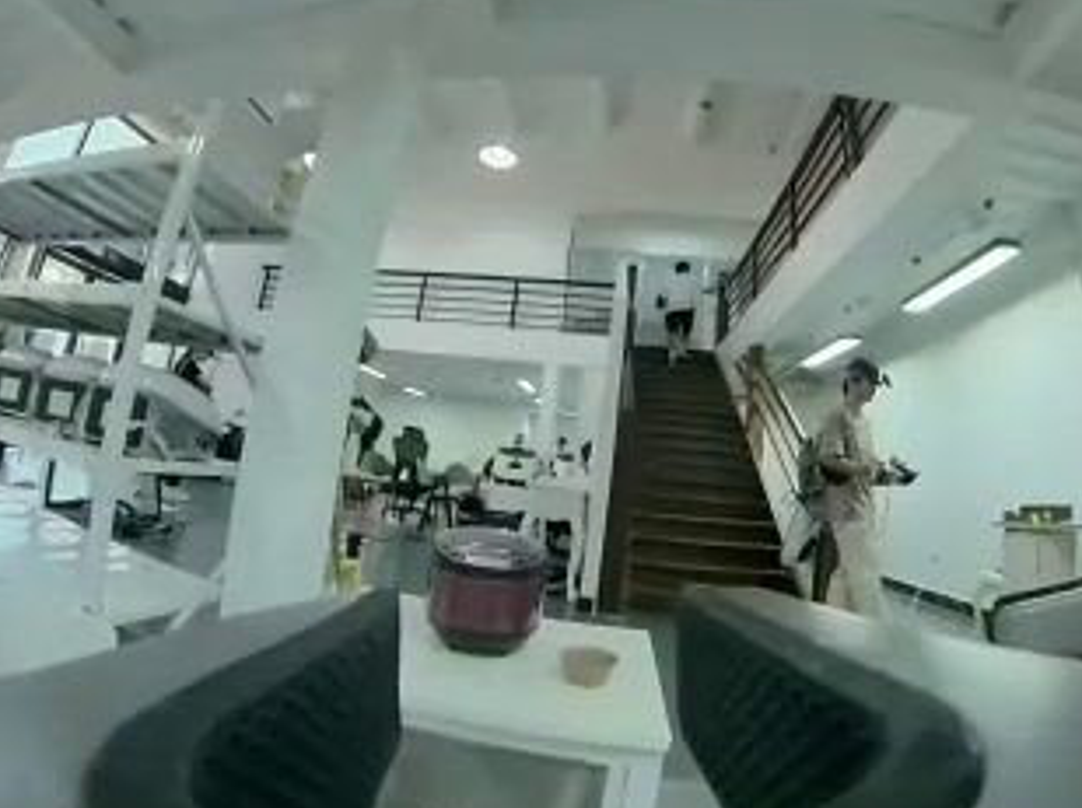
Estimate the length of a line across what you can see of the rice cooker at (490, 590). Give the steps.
Real span ≈ 22.1 cm
Opposite edges: (428, 583), (540, 597)
Span in pixels = √((540 - 428)² + (597 - 583)²) = 113 px
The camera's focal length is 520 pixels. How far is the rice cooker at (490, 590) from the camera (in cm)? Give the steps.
Distance from the camera = focal length × real span / span in pixels = 520 × 22.1 / 113 = 101.7 cm
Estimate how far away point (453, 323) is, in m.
7.634
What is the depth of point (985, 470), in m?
2.954
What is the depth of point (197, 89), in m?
2.029
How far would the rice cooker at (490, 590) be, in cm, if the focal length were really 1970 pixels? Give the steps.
Distance from the camera = focal length × real span / span in pixels = 1970 × 22.1 / 113 = 385.3 cm
